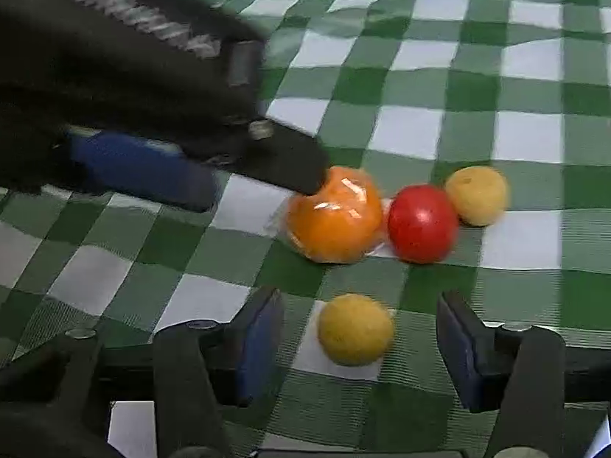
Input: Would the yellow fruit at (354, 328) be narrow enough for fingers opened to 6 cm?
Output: yep
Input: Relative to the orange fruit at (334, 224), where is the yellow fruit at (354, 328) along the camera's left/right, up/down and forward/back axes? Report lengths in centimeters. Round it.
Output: right: 1, down: 3 and back: 3
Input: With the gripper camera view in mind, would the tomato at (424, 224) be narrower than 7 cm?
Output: yep
